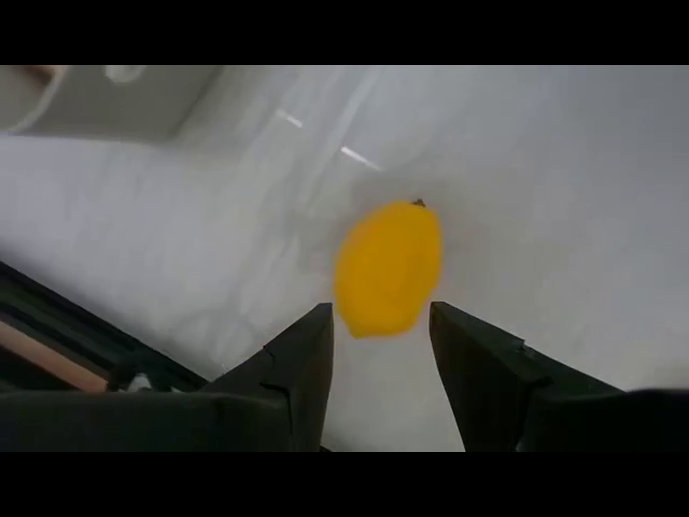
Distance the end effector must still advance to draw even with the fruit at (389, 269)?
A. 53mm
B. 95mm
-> A
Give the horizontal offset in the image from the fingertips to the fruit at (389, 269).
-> 9mm right
